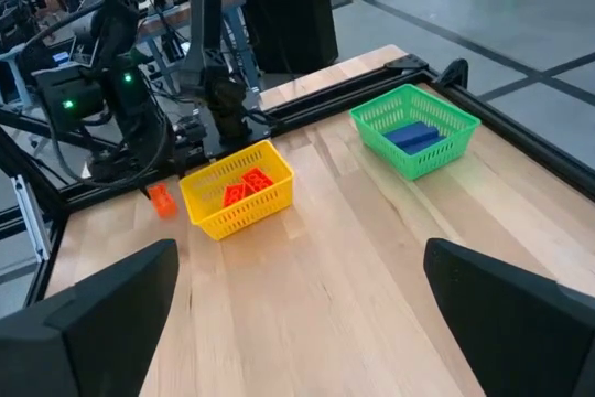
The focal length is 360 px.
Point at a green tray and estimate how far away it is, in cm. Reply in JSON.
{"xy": [408, 105], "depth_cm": 57.8}
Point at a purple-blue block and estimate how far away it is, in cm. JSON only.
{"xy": [415, 132], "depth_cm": 52.5}
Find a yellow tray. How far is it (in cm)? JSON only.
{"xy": [222, 221], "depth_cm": 48.3}
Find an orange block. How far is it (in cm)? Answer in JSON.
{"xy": [160, 197], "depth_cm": 59.1}
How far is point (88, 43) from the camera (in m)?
0.46
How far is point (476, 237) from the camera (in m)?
0.41
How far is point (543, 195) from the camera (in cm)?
42.0
